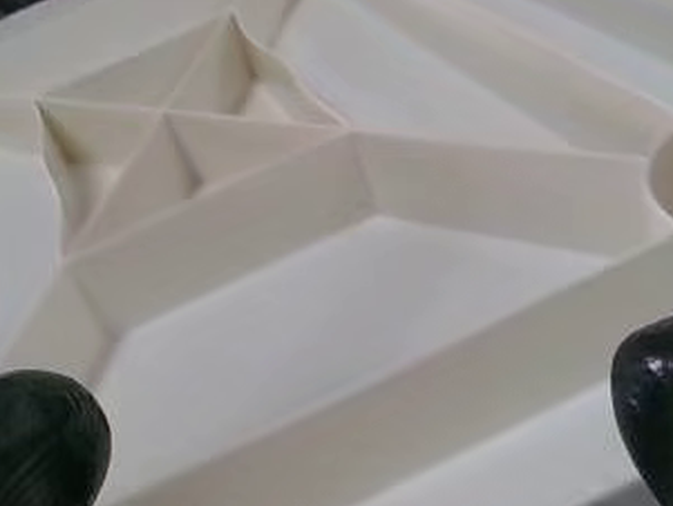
In camera coordinates, the point at (624,171) has a depth of 0.232 m.
The vector from the point at (43,314) to the point at (173,354) has a length of 0.041 m.
In the comparison between the point at (401,61) and the point at (522,222), the closer to the camera is the point at (522,222).
Along the optical axis, the point at (309,142) lies beyond the point at (510,162) by 0.042 m.
